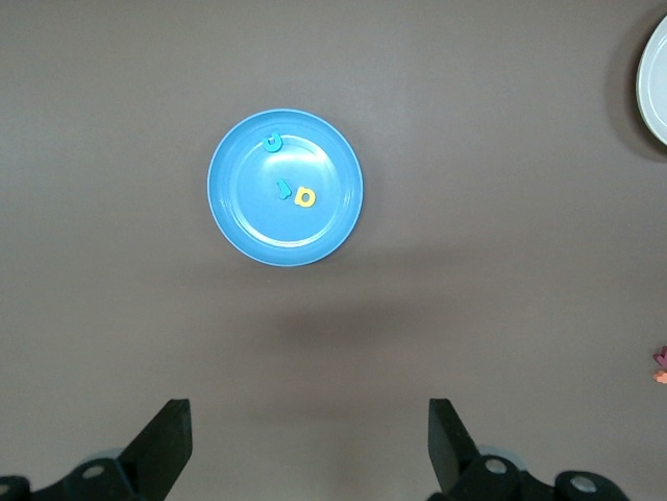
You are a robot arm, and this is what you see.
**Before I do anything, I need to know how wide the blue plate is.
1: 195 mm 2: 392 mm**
1

